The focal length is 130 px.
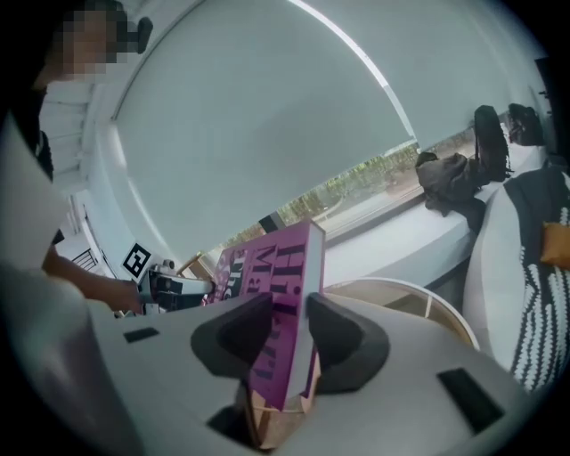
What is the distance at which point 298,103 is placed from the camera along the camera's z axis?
1.464 feet

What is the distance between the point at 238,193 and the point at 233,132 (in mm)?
298

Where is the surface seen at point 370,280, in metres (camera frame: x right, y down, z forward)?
(0.263, 0.173, 0.386)

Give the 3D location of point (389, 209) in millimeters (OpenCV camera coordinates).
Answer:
(555, -99, 652)

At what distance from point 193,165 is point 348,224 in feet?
3.124

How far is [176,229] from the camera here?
2.627 feet

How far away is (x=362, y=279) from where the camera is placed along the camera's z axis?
16.02 inches

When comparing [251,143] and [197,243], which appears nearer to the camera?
[251,143]

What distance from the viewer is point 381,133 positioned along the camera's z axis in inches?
17.22

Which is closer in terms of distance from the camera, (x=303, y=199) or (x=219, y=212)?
(x=219, y=212)

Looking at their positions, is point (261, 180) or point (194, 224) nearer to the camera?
point (261, 180)

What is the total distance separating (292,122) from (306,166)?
0.655 feet

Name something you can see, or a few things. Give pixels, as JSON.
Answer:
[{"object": "book", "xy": [287, 268]}]

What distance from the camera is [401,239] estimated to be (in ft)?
1.704

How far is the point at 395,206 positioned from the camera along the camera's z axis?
2.096 ft

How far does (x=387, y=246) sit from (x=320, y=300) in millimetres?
617

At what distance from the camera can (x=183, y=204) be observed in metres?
0.712

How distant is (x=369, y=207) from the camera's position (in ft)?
2.437
